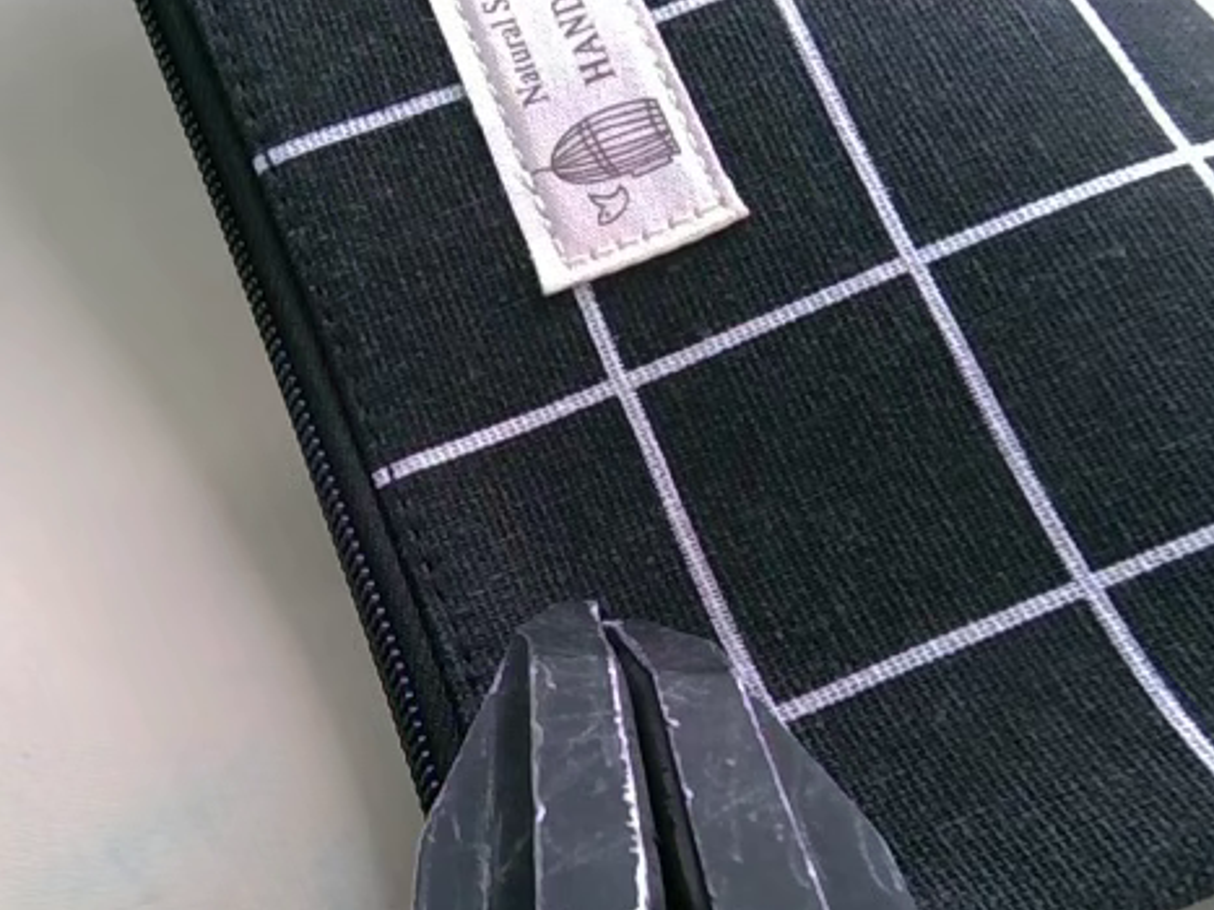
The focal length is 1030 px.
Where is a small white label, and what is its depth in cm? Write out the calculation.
Pixel: (601, 139)
Opposite edges: (474, 108), (655, 34)
Apparent size = sqrt((655 - 474)**2 + (108 - 34)**2) = 196 px
Actual size ~ 2.4 cm
Distance from the camera = focal length * actual size / apparent size = 1030 * 2.4 / 196 = 12.6 cm
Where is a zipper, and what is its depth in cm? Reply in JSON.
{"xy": [323, 471], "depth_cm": 11.6}
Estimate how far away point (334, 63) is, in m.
0.12
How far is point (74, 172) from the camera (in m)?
0.16
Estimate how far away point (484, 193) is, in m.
0.12
